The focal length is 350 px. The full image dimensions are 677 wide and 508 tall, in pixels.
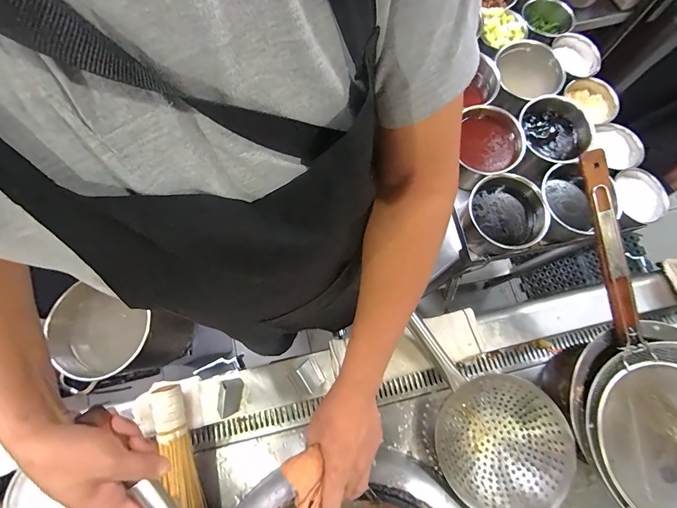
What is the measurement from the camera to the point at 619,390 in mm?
555

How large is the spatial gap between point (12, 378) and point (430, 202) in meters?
0.424

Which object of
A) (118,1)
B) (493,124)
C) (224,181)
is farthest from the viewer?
(493,124)

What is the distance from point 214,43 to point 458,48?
0.523 ft

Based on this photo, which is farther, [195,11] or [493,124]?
[493,124]

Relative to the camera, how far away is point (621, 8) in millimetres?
1089

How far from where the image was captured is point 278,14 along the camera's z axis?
0.154 metres

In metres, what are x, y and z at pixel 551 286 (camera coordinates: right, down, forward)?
(0.892, 0.138, 1.401)

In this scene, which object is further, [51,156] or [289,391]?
[289,391]

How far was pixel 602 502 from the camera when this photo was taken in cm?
63.5

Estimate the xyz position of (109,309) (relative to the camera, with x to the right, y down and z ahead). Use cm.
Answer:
(-57.3, 14.0, 90.6)

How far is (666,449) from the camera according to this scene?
0.517 m

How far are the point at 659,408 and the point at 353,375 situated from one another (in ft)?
1.761

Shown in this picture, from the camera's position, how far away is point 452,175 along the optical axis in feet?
1.055

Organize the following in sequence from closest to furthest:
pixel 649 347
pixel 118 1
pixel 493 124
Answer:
1. pixel 118 1
2. pixel 649 347
3. pixel 493 124

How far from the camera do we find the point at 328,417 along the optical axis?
0.409m

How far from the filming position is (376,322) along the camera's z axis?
365 millimetres

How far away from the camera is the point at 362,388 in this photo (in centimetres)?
39.6

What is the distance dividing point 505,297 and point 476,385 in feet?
2.823

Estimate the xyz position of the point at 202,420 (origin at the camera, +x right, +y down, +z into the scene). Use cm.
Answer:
(-24.9, 30.9, 65.9)

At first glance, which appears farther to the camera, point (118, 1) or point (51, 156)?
point (51, 156)

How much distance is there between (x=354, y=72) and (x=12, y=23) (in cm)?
14.3

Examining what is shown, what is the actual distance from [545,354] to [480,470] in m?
0.265
